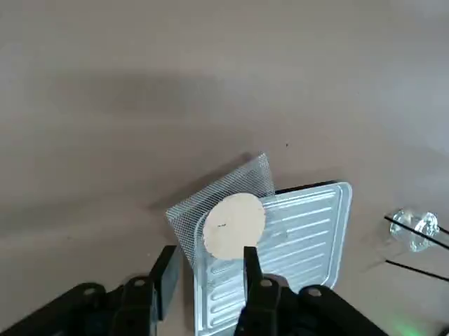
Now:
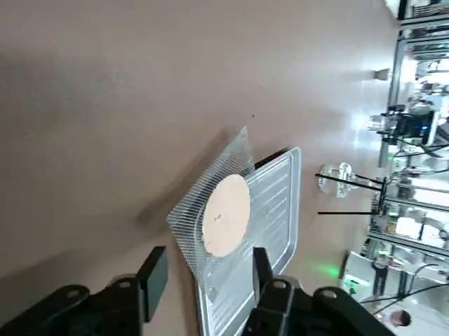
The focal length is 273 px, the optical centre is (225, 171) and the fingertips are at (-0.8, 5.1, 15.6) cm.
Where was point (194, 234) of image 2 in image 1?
[195, 232]
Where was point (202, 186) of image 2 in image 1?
[206, 196]
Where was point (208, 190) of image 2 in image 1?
[214, 201]
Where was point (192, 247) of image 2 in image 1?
[191, 243]
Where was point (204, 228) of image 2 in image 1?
[205, 230]
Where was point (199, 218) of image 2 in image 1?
[201, 221]
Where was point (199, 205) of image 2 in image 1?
[202, 211]
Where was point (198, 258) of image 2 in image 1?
[198, 255]
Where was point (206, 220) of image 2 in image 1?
[208, 224]
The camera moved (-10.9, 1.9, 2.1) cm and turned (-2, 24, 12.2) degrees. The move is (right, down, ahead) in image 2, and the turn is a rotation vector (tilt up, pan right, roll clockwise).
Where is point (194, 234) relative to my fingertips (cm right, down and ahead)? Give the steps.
Match in image 1: (195, 232)
Lens distortion: small
With the camera's turn undone = (195, 232) rotated by (2, -24, -12.2) degrees = (83, 249)
Parallax in x = 83 − 194 = -111 px
Pixels from centre = 83 − 225 = -142 px
Depth = (focal length × move right − pixels from centre × move ahead) / parallax = (273 × (-10.9) − (-142) × 2.1) / (-111) = (-2975.7 − (-298.2)) / (-111) = -2677.5 / (-111) = 24.1 cm
Right of the camera = (x − centre x) × depth / focal length = (194 − 225) × 24.1 / 273 = -2.7 cm
Down from the camera = (y − centre y) × depth / focal length = (234 − 171) × 24.1 / 273 = 5.6 cm
Offset = (right, down, depth) − fingertips = (-2.7, 5.6, 24.1) − (-0.8, 5.1, 15.6) = (-1.9, 0.5, 8.5) cm
Is that point where the fingertips would close? no
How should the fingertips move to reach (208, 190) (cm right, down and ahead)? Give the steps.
Match in image 1: (214, 201)
Lens distortion: small
With the camera's turn undone = (214, 201) rotated by (2, -24, -12.2) degrees = (98, 209)
Parallax in x = 98 − 208 = -110 px
Pixels from centre = 98 − 225 = -127 px
Depth = (focal length × move right − pixels from centre × move ahead) / parallax = (273 × (-10.9) − (-127) × 2.1) / (-110) = (-2975.7 − (-266.7)) / (-110) = -2709 / (-110) = 24.6 cm
Right of the camera = (x − centre x) × depth / focal length = (208 − 225) × 24.6 / 273 = -1.5 cm
Down from the camera = (y − centre y) × depth / focal length = (190 − 171) × 24.6 / 273 = 1.7 cm
Offset = (right, down, depth) − fingertips = (-1.5, 1.7, 24.6) − (-0.8, 5.1, 15.6) = (-0.7, -3.4, 9.0) cm
Is that point where the fingertips would close? no
